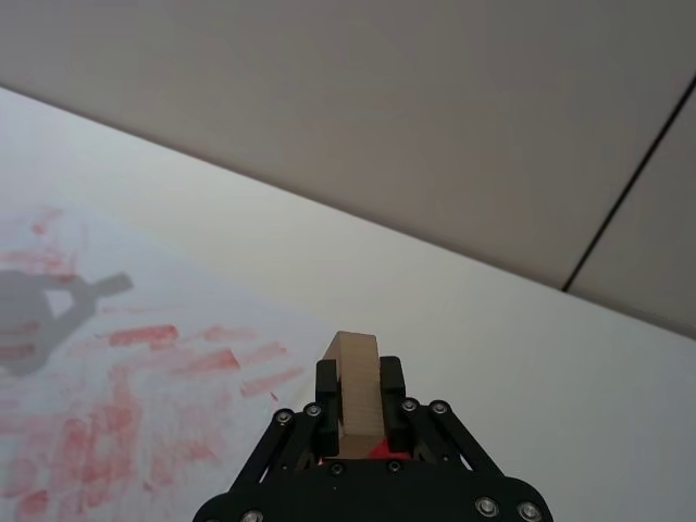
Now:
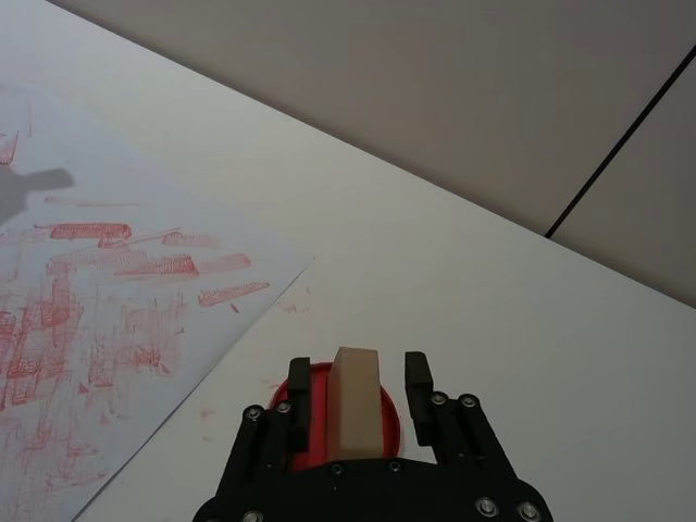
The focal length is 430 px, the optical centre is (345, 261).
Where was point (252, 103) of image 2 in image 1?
[274, 195]
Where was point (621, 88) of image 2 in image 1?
[606, 155]
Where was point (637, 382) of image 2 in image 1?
[672, 433]
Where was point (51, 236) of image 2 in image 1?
[110, 344]
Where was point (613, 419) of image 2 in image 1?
[651, 475]
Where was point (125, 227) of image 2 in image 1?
[171, 328]
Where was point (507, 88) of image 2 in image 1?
[502, 163]
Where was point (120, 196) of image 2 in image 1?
[165, 299]
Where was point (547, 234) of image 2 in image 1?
[564, 287]
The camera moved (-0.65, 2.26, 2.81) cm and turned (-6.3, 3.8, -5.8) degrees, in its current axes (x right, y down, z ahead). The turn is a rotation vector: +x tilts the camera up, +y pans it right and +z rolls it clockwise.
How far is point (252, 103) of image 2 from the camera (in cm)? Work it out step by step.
Same point in image 1: (274, 195)
Lens distortion: small
Corrected for the turn = (274, 195) rotated by (6.3, -3.8, 5.8) degrees = (252, 136)
Shift in y = 136 - 103 = 33 px
Pixels from centre = 136 - 261 = -125 px
Depth = (focal length * move down - pixels from centre * move ahead) / shift = (430 * 2.26 - (-125) * 2.81) / 33 = (971.8 - (-351.25)) / 33 = 1323.05 / 33 = 40.1 cm
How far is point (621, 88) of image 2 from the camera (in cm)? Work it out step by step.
Same point in image 1: (606, 155)
Lens distortion: small
Corrected for the turn = (606, 155) rotated by (6.3, -3.8, 5.8) degrees = (587, 134)
Shift in y = 134 - 88 = 46 px
Pixels from centre = 134 - 261 = -127 px
Depth = (focal length * move down - pixels from centre * move ahead) / shift = (430 * 2.26 - (-127) * 2.81) / 46 = (971.8 - (-356.87)) / 46 = 1328.67 / 46 = 28.9 cm
